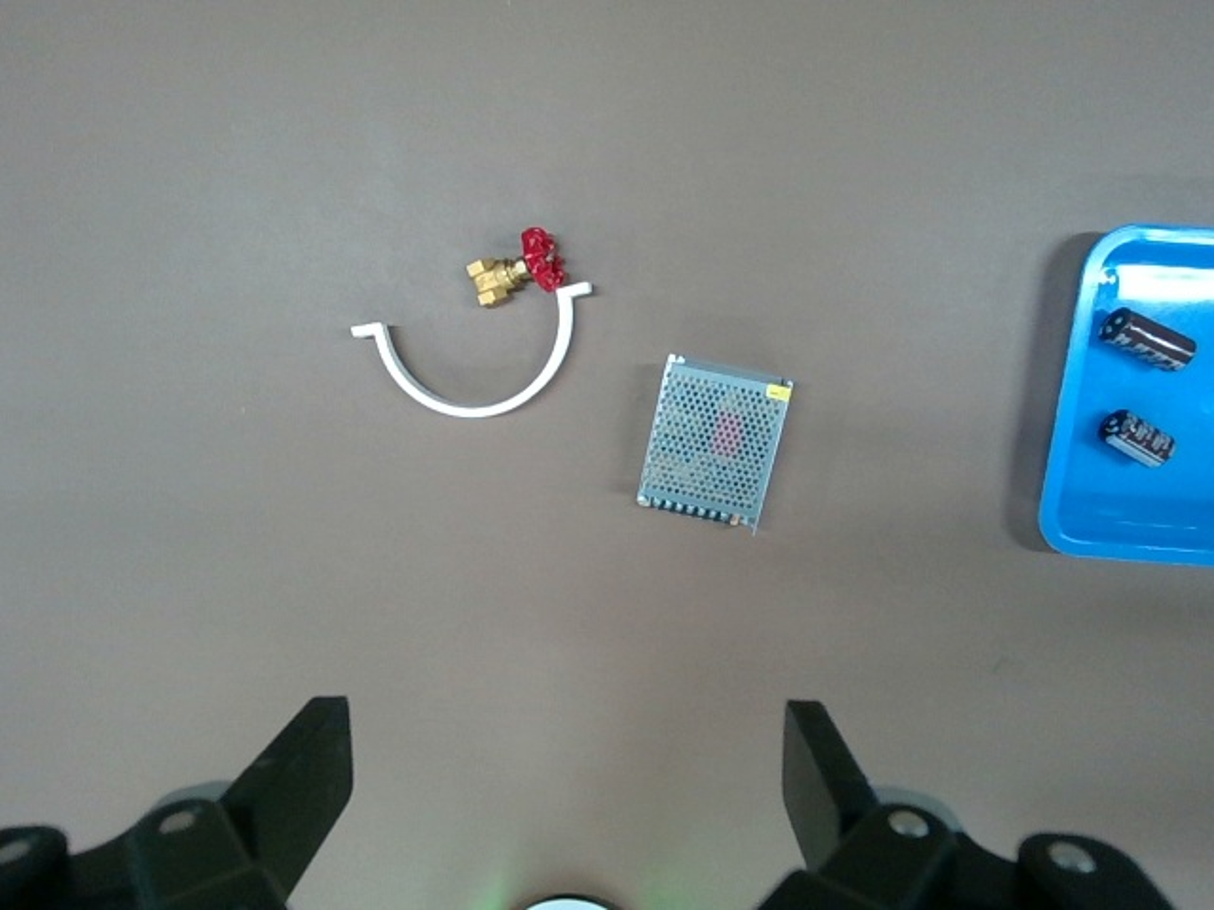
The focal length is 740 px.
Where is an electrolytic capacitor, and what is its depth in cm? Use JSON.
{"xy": [1123, 427], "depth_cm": 58.6}
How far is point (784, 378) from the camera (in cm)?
61.5
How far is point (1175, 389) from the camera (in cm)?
60.1
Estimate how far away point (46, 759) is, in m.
0.706
